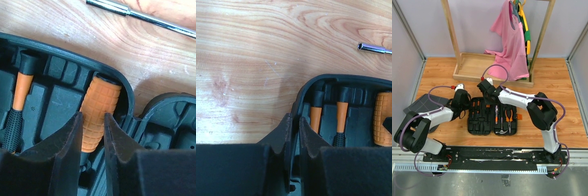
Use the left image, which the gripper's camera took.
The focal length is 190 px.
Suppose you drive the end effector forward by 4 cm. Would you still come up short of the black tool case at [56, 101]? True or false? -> False
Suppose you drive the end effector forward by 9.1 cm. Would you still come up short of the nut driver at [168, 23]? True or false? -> False
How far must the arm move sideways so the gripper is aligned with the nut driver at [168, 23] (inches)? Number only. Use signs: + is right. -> 2.3
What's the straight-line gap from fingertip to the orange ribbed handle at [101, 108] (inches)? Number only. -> 0.4
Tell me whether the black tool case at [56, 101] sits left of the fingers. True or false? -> True
